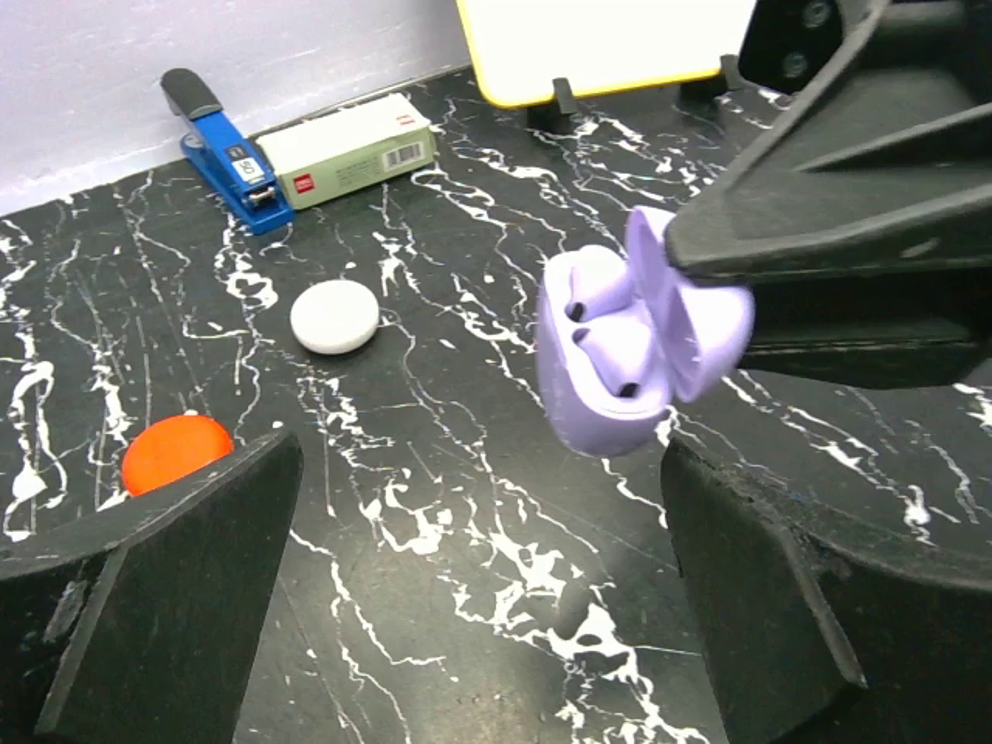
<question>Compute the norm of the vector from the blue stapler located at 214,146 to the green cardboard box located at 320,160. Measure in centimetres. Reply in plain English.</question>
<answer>That's roughly 7.2 centimetres.</answer>
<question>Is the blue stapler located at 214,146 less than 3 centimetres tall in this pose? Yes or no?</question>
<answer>no</answer>
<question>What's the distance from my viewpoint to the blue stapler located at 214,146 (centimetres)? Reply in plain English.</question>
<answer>Roughly 40.8 centimetres.</answer>
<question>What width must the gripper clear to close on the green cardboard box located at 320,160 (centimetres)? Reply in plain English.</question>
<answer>roughly 5.7 centimetres</answer>
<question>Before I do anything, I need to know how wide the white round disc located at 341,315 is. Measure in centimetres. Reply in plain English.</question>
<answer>Somewhere near 4.7 centimetres.</answer>
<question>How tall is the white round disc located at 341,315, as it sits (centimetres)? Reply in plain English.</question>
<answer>Its top is 1.9 centimetres up.</answer>
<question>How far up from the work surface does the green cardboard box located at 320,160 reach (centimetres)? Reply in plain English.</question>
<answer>It's 3.9 centimetres tall.</answer>
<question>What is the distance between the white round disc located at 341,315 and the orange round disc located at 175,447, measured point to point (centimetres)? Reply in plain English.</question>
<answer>11.0 centimetres or so.</answer>
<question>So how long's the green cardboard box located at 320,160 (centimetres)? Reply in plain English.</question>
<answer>I'd say 11.2 centimetres.</answer>
